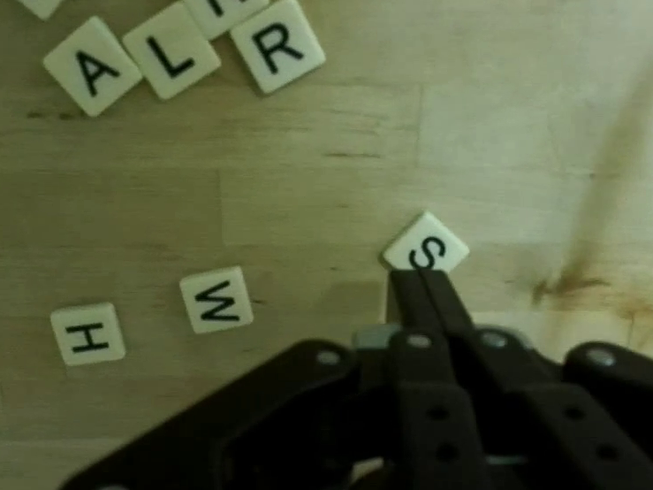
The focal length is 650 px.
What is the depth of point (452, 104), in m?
0.18
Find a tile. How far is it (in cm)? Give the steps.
Location: (172, 52)
Opposite edges: (150, 20), (193, 84)
Span in the image = √((193 - 150)² + (84 - 20)²) = 77 px
True span ≈ 1.9 cm
Distance = focal length × true span / span in the image = 650 × 1.9 / 77 = 16.0 cm
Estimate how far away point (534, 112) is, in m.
0.18
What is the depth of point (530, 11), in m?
0.17
